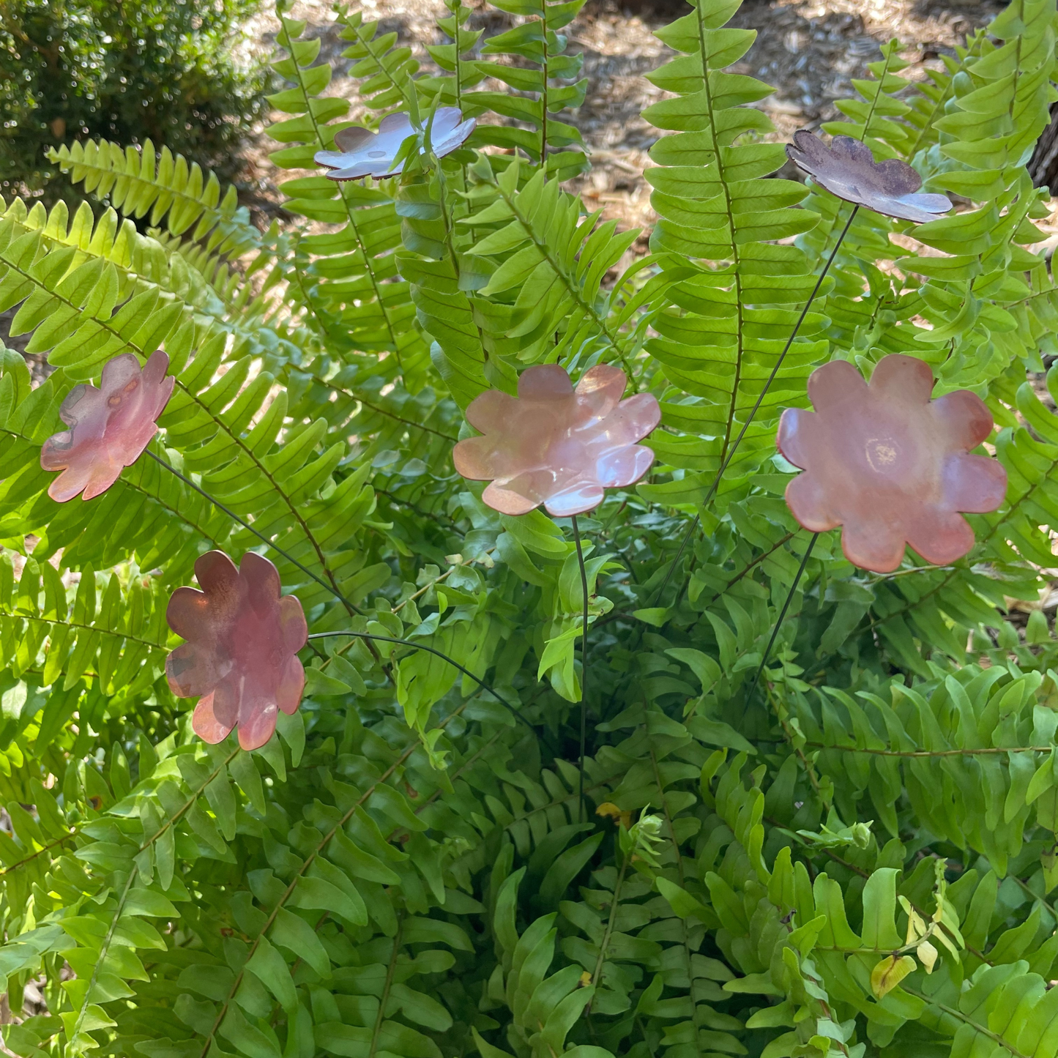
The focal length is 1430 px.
Would you say the pink copper flower near x=889, y=463 is wider than 0.05m? Yes
Actual length of the silver-toned metal flower near x=865, y=178, please. Use m. Just the number. 0.071
I need to know which of the pink copper flower near x=889, y=463 and the garden stake near x=755, y=405 is farther from the camera. garden stake
Let me know the depth of the silver-toned metal flower near x=865, y=178. Use m. Just the number. 0.601
